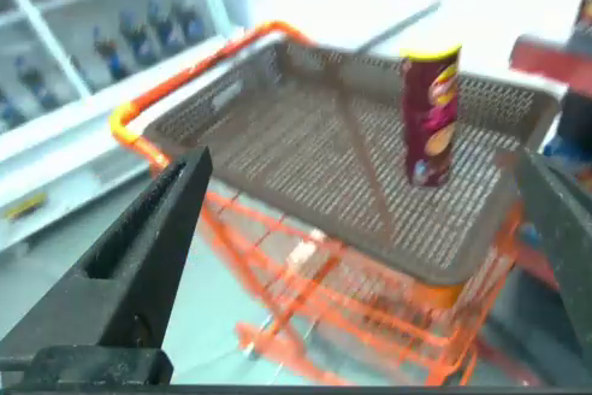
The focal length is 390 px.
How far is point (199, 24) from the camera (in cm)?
188.2
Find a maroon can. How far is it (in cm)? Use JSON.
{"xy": [430, 69], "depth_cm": 40.4}
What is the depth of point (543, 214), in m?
0.11
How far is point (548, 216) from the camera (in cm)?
10.5
